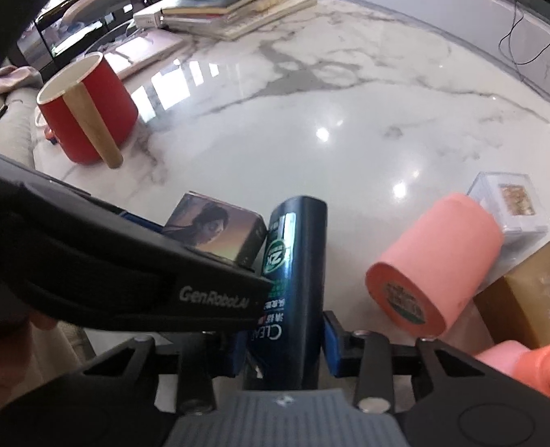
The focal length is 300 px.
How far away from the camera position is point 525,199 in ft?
0.49

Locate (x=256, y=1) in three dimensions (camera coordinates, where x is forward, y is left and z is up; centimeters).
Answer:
(38.8, 3.3, 35.4)

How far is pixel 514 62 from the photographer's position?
0.96 metres

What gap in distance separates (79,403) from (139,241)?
40mm

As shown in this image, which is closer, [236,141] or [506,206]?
[506,206]

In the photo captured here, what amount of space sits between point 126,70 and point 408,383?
1.536 ft

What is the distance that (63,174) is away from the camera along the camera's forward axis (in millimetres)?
282

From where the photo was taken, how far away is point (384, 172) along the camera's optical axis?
22.7 cm

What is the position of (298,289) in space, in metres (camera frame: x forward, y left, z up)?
(0.131, -0.010, -0.029)

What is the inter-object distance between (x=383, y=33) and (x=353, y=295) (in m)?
0.39

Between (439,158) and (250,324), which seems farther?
(439,158)

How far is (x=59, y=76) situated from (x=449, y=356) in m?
0.38

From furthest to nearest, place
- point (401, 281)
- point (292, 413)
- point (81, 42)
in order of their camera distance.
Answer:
1. point (81, 42)
2. point (401, 281)
3. point (292, 413)

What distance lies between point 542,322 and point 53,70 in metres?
2.21

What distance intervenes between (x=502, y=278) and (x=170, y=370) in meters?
0.17

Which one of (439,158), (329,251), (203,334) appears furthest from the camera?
(439,158)

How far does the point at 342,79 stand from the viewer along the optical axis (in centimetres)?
29.9

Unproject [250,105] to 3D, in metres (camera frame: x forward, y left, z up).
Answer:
(0.288, 0.025, 0.118)

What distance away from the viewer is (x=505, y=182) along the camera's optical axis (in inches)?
6.19

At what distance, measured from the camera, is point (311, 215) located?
0.15m

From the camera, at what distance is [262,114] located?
0.28 m

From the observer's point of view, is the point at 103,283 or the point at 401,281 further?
the point at 401,281

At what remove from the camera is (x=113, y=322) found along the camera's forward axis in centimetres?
5.4
